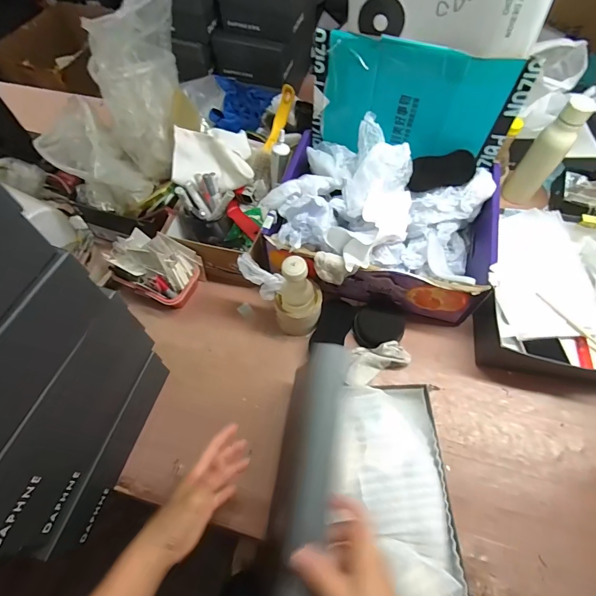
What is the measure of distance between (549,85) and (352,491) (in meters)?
0.920

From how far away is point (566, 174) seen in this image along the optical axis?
0.833m

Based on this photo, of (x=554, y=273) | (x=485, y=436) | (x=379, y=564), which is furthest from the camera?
(x=554, y=273)

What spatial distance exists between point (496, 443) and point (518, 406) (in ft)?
0.272

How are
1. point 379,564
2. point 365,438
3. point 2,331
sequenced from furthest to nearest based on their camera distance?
point 365,438 > point 379,564 > point 2,331

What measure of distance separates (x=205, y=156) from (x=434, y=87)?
0.445 m

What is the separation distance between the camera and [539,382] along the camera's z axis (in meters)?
0.664

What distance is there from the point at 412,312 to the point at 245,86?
0.648m

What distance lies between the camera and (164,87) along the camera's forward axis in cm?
71.8

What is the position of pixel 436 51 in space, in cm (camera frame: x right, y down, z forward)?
(21.7, -38.8, 57.8)

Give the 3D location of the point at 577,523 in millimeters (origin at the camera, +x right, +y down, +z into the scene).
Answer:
(425, 342, 559)

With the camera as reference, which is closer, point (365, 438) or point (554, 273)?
point (365, 438)

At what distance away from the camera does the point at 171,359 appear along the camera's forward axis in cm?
70.3

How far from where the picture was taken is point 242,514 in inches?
22.68

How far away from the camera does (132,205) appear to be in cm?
75.8

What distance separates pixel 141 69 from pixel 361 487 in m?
0.794

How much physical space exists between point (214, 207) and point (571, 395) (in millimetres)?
754

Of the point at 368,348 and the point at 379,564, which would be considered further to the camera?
the point at 368,348

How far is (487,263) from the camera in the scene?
2.002 ft

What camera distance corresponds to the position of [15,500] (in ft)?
1.276

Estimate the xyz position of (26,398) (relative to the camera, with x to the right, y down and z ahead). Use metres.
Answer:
(-0.267, 0.099, 0.361)

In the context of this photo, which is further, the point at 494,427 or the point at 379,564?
the point at 494,427

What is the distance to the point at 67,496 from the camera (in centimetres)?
48.9
